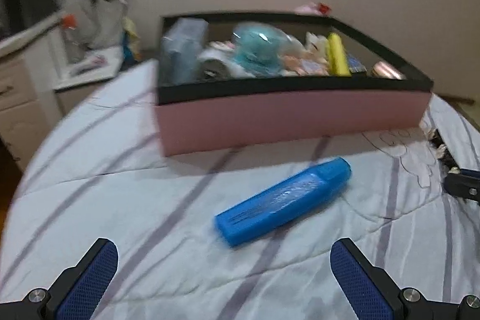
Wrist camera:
[request] If y counts upward from the bottom of the image, does max(y of the yellow highlighter located at (337, 61), y of the blue highlighter pen located at (301, 193)) equal the y of the yellow highlighter located at (337, 61)?
[reply] yes
[request] If y coordinates were measured upward from the bottom edge of the photo, which of the blue highlighter pen located at (301, 193) or the yellow highlighter located at (337, 61) would have the smaller y?
[reply] the blue highlighter pen
[request] Would `dist(the blue highlighter pen located at (301, 193)) < dist(the yellow highlighter located at (337, 61))` evaluate to true, with dist measured from the camera?
[reply] yes
[request] If the camera's near clipping plane were pushed steadily outward, which of the yellow highlighter located at (337, 61) or the blue highlighter pen located at (301, 193) would get clipped first?
[reply] the blue highlighter pen
